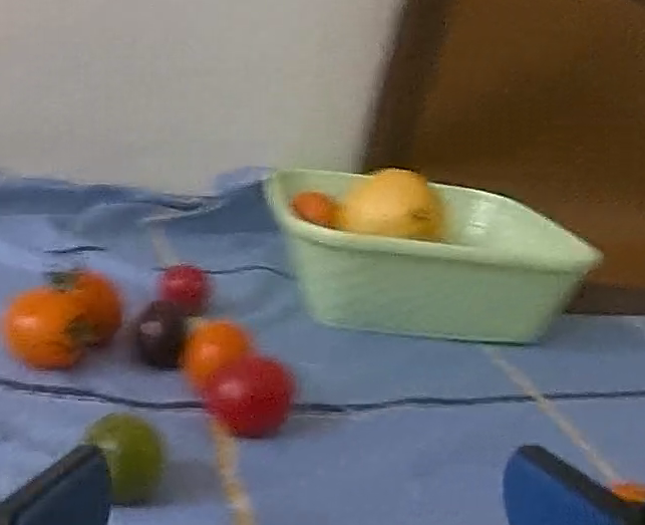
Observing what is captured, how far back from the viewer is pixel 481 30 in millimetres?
539

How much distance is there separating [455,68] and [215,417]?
1.247ft

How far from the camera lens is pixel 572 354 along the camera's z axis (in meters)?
0.406

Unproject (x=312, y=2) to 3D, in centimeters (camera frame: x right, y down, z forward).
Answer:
(-0.7, -18.8, 51.8)

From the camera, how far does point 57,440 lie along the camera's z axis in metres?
0.230

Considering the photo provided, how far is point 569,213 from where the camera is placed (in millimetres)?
619

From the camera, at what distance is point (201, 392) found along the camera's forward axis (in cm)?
27.4

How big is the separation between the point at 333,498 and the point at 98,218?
0.993 ft

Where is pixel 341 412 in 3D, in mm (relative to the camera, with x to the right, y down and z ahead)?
(8, 58, 289)

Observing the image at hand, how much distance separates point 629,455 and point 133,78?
0.394 m

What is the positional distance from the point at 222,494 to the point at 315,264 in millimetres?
164

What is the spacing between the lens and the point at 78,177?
1.681 feet

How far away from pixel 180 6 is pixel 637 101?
39.9 cm

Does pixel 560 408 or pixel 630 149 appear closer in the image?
pixel 560 408

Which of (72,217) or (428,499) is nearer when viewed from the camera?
(428,499)

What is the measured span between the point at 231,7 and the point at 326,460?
35.6 centimetres

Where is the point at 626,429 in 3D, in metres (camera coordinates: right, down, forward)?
(0.142, 0.077, 0.323)

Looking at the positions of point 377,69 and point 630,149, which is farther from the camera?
point 630,149

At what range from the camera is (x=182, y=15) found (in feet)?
1.621

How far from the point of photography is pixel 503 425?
12.03 inches

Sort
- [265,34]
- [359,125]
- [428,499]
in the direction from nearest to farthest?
[428,499]
[265,34]
[359,125]

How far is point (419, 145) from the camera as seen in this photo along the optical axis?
0.564 m

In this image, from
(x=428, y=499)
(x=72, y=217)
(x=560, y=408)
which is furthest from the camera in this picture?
(x=72, y=217)
